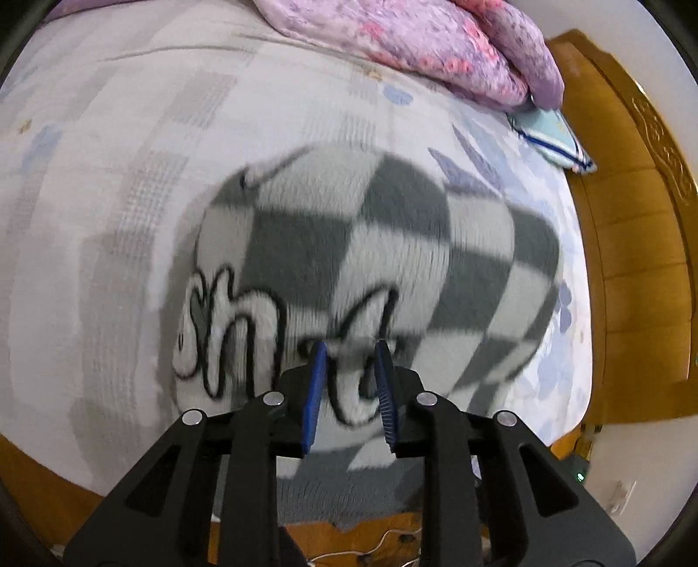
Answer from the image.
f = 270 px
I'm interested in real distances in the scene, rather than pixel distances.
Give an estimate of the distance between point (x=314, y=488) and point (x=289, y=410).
21.2 cm
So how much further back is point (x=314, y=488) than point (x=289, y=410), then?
13.1 cm
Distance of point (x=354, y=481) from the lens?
22.0 cm
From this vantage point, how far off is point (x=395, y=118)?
33.7 cm
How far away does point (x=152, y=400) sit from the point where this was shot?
16.8 cm
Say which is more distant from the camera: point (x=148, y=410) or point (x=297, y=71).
point (x=297, y=71)
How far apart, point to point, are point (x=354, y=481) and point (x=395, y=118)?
46.6 cm
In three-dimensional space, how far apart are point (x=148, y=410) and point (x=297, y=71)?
44.3 cm
